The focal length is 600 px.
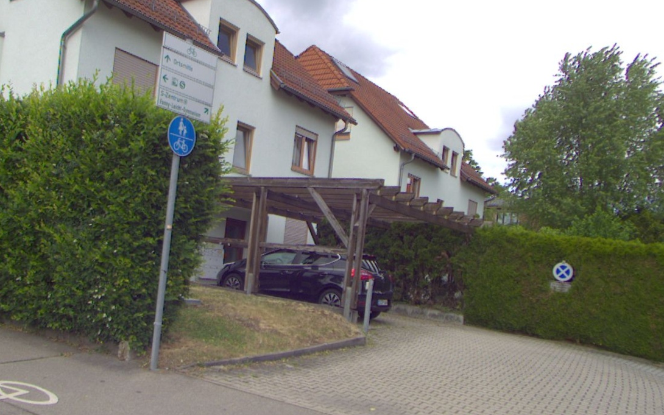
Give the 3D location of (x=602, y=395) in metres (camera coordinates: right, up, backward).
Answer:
(3.72, -2.53, -8.61)

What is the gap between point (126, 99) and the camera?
22.4 feet

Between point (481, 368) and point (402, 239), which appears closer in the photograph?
point (481, 368)

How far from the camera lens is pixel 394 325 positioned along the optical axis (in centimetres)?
1288

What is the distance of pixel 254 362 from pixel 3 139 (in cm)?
418

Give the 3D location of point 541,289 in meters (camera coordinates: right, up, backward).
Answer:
(4.87, -1.87, -14.66)

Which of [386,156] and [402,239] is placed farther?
[386,156]

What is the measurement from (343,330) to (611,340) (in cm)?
710

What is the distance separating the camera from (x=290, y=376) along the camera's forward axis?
7.26m

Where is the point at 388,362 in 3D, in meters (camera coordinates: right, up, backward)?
(0.83, -2.21, -8.93)

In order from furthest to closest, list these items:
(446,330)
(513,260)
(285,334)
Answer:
(513,260) → (446,330) → (285,334)

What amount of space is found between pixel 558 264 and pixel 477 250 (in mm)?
1967

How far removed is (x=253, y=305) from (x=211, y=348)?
314 centimetres

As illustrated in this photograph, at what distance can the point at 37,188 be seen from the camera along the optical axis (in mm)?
6854

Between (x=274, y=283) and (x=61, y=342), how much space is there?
6.25 m

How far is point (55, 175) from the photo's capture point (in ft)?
22.7

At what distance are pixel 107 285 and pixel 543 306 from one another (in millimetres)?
11045

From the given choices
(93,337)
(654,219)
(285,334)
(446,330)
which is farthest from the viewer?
(654,219)

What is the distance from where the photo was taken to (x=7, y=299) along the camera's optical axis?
24.8 ft

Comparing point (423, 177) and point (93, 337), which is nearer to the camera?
point (93, 337)

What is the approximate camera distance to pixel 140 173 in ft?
21.4

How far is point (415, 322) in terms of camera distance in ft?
47.6

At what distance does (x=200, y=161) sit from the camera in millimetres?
7259
